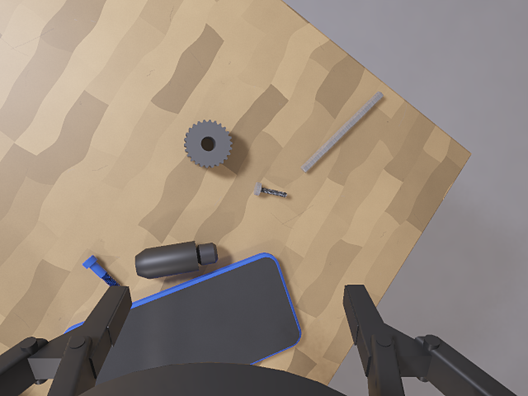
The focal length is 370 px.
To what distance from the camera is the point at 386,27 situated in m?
1.230

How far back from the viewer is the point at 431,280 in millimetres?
1343

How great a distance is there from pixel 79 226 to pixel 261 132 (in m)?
0.142

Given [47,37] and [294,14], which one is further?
[294,14]

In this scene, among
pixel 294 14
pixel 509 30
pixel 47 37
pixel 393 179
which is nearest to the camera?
pixel 47 37

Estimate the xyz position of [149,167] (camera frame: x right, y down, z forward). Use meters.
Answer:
(-0.079, -0.021, 0.260)

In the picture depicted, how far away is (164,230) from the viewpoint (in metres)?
0.266

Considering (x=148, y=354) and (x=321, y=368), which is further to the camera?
(x=321, y=368)

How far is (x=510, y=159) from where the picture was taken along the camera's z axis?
1.369m

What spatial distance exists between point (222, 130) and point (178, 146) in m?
0.037

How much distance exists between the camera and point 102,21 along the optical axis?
24.7cm

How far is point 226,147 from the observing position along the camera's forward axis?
0.250 metres

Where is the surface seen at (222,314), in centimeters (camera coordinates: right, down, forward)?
(-3.0, 8.4, 27.1)

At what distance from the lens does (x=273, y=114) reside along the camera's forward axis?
275 millimetres

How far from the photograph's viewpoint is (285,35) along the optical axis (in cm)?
27.2

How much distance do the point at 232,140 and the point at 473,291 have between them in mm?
1421

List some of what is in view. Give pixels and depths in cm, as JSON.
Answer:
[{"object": "bolt", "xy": [271, 191], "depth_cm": 27.2}, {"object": "phone", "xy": [208, 321], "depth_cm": 26.9}, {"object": "gear", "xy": [213, 134], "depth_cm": 24.8}, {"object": "plug", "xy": [174, 259], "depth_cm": 24.8}]

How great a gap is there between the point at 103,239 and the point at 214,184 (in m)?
0.084
